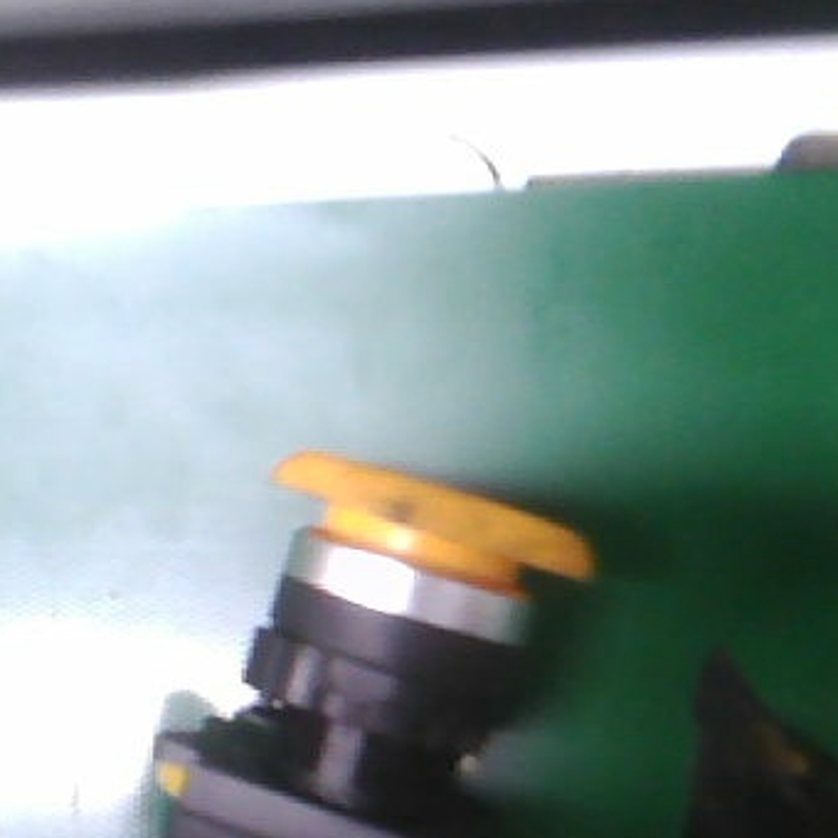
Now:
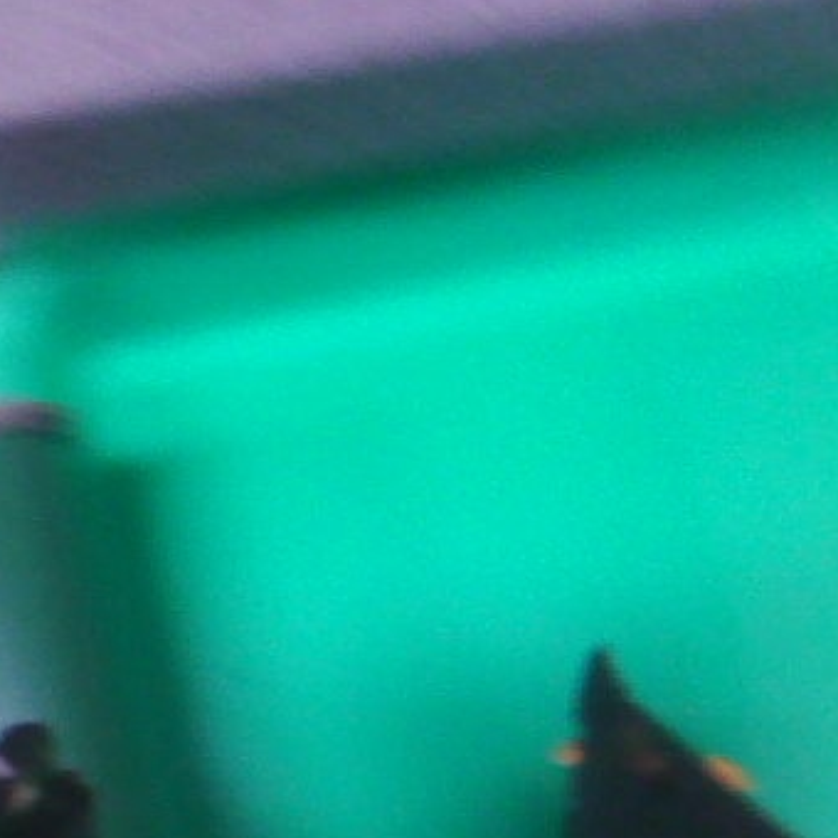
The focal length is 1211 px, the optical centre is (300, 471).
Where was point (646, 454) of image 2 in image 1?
out of view
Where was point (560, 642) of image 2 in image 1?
out of view
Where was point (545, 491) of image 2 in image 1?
out of view
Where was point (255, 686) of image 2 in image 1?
out of view
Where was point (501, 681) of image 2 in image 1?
out of view
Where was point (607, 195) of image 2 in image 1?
out of view
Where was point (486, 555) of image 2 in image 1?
out of view
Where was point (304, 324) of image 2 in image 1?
out of view
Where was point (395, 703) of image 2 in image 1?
out of view
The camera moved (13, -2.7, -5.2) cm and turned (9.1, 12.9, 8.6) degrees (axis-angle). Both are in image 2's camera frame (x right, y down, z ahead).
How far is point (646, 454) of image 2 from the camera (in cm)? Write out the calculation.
In image 1: out of view, so can't triangulate
Depth by eye ≈ 30.9 cm
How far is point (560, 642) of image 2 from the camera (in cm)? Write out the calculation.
In image 1: out of view, so can't triangulate
Depth by eye ≈ 29.4 cm
